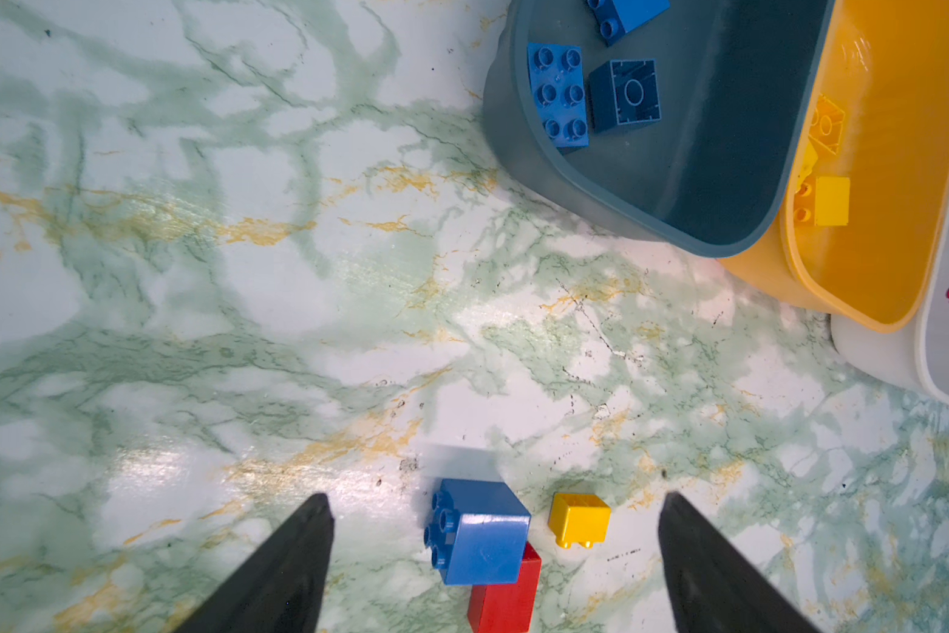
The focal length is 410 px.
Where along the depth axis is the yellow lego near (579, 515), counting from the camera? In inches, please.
9.3 inches
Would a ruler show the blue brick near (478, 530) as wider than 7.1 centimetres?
nope
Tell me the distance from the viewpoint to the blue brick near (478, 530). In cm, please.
19.2 centimetres
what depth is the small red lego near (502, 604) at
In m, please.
0.218 metres
